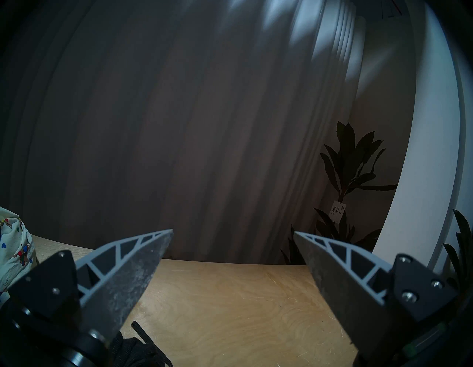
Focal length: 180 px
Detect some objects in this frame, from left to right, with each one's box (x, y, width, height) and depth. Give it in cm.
1. gray curtain: [0, 0, 361, 263], 93.0 cm
2. green leafy plant: [281, 226, 25, 39], 112.1 cm
3. green leafy plant: [314, 208, 67, 43], 102.2 cm
4. green leafy plant: [321, 122, 76, 80], 96.6 cm

